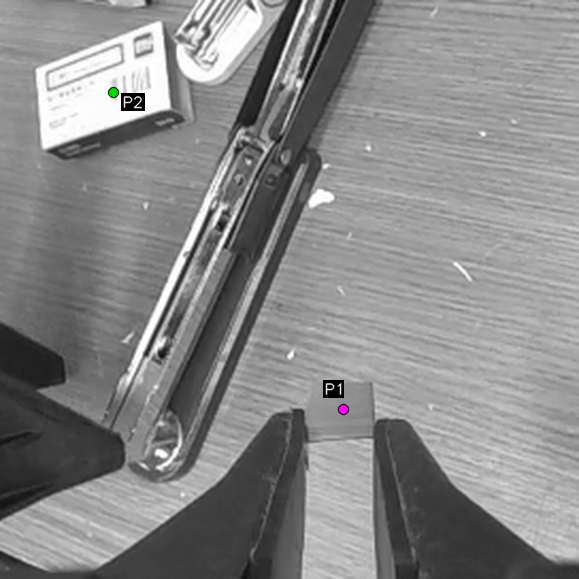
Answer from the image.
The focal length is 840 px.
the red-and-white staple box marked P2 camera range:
34.8 centimeters
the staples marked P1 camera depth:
15.6 centimeters
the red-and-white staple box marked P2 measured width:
4.2 centimeters
